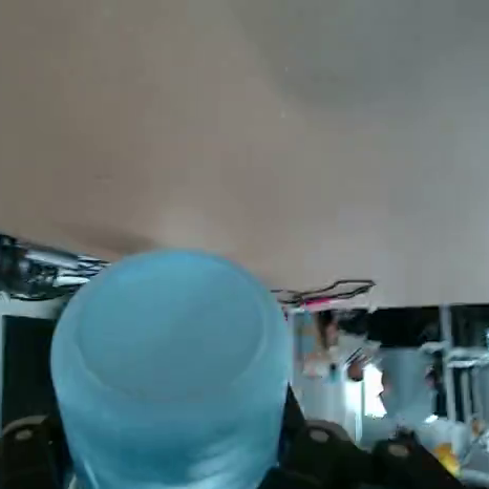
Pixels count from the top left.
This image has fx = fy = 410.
The gap from the gripper tips to the small pale-blue plastic cup at <173, 358> is around 70mm.
